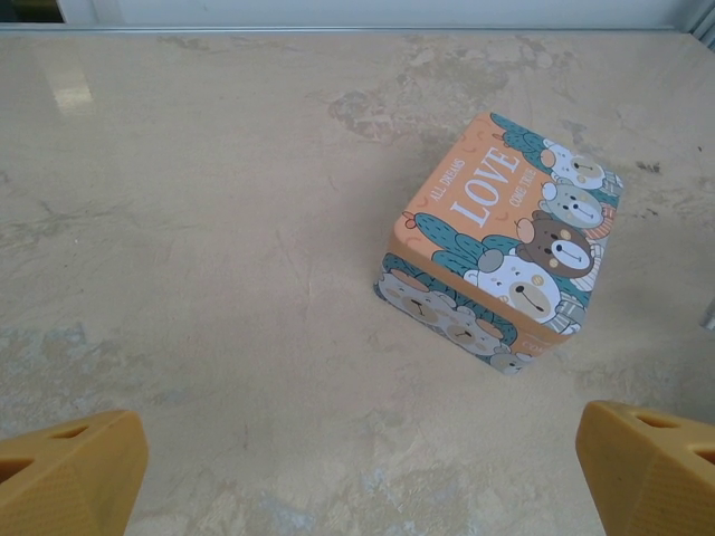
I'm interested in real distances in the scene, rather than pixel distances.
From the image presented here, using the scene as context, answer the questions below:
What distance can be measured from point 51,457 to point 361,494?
0.218m

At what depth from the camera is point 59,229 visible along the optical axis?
0.321 metres

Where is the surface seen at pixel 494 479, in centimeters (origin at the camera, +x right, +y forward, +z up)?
(8.9, 27.2, -13.5)

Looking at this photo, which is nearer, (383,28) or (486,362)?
(486,362)

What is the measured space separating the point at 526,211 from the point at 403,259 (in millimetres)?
98

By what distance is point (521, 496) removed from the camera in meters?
0.269

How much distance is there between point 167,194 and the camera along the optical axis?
0.355 meters

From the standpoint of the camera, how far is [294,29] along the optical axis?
524 millimetres

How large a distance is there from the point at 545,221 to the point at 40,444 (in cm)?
30.3

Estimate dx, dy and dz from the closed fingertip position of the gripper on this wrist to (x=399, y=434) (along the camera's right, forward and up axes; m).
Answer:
(0.029, 0.184, -0.074)

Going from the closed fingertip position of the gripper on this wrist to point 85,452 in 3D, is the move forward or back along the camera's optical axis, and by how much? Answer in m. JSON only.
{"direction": "back", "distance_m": 0.018}

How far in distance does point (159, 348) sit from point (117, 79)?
29.4 cm

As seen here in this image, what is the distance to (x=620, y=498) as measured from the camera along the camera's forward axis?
0.264ft

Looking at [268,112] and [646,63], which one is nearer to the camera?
[268,112]

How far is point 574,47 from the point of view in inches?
24.27

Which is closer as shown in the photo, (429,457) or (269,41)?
(429,457)

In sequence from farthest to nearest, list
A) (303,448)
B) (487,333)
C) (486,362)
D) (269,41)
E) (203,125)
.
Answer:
(269,41) > (203,125) > (486,362) > (487,333) > (303,448)

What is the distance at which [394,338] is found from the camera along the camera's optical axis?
0.315 meters

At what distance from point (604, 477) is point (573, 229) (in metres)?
0.251

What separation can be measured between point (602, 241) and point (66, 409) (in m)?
0.361

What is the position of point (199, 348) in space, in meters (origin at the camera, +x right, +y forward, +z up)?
(-0.102, 0.288, -0.056)

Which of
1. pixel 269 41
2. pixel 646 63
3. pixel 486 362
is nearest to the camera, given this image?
pixel 486 362

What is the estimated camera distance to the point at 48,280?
0.974 ft

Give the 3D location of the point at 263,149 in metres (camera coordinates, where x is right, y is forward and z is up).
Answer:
(-0.083, 0.402, 0.107)

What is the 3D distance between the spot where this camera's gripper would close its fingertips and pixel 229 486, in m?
0.192

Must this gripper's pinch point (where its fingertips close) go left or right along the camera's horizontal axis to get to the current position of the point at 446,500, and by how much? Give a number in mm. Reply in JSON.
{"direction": "right", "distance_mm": 56}

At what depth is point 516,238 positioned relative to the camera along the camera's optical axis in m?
0.290
